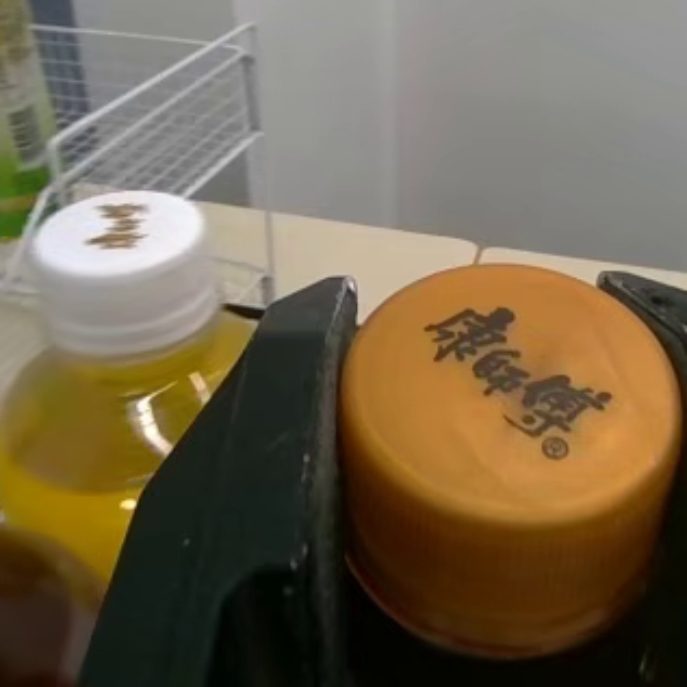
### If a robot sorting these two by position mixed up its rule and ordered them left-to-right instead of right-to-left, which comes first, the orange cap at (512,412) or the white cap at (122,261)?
the white cap

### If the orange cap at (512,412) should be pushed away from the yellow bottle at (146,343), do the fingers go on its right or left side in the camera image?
left

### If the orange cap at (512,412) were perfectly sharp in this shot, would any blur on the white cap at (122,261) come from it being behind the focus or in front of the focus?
behind the focus

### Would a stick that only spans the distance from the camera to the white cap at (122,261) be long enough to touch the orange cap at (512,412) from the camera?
yes

